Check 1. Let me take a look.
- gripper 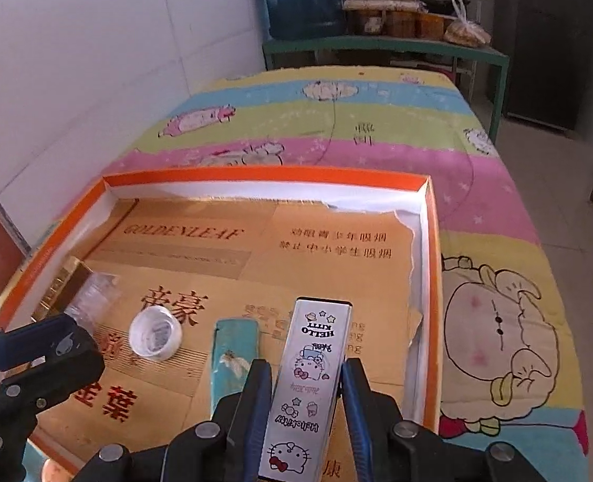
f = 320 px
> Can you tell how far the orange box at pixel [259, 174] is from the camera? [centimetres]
23.9 cm
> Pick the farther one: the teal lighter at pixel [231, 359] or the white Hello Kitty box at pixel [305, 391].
The teal lighter
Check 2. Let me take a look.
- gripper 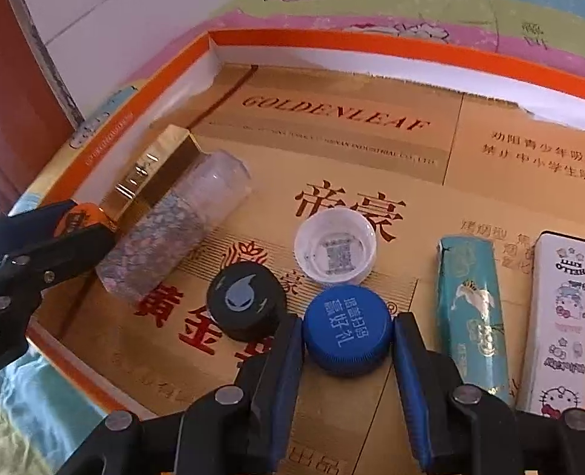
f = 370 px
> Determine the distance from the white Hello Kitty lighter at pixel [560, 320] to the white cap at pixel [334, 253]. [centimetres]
8.7 cm
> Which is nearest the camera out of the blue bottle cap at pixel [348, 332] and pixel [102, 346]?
The blue bottle cap at pixel [348, 332]
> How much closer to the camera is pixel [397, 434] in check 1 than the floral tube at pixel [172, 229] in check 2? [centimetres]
7.7 cm
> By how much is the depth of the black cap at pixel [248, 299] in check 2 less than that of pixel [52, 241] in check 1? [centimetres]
9.2 cm
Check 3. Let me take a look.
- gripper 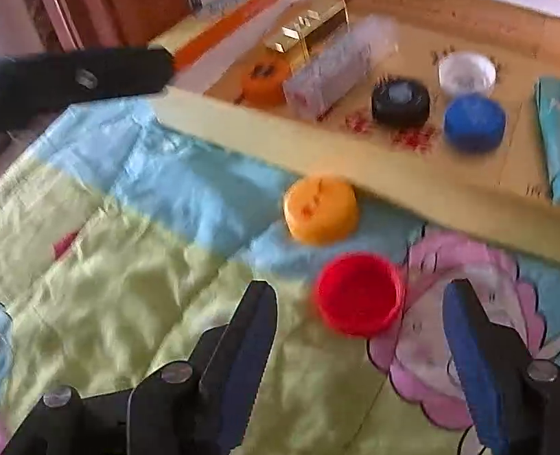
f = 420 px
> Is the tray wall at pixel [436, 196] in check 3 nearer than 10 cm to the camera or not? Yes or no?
No
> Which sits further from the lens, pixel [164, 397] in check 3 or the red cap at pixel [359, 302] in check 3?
The red cap at pixel [359, 302] in check 3
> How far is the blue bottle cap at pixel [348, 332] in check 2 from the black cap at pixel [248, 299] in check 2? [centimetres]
3.8 cm
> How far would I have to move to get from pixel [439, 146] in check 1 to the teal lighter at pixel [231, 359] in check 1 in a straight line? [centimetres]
28.7 cm
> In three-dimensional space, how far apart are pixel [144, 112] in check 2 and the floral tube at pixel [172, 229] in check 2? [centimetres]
11.2 cm
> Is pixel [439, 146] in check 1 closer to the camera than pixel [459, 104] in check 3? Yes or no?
No
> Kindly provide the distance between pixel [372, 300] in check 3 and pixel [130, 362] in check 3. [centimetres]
9.7 cm
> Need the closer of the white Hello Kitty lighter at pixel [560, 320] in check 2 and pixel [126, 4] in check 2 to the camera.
The white Hello Kitty lighter at pixel [560, 320] in check 2
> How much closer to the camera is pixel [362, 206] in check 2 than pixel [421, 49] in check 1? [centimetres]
67.9 cm
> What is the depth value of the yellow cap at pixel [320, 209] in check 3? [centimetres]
16.4 cm
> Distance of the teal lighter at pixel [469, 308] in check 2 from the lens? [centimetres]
11.1 cm
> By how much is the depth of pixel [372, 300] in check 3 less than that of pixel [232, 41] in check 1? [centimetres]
59.4 cm
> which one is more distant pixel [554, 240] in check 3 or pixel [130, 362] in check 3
Pixel [130, 362] in check 3
